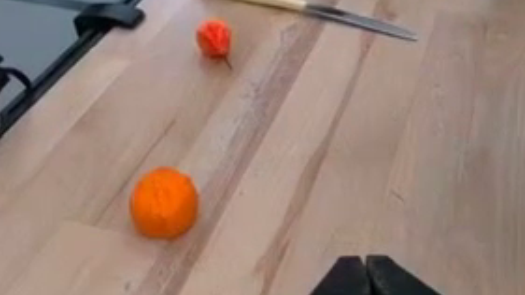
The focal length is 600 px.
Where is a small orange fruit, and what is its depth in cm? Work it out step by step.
Pixel: (163, 202)
Edge pixels: (163, 168), (163, 238)
Apparent size = 238 − 168 = 70 px
Physical size ≈ 4.2 cm
Depth = focal length × physical size / apparent size = 600 × 4.2 / 70 = 36.0 cm
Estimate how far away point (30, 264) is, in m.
0.351
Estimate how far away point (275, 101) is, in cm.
46.4
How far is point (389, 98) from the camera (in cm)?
46.6
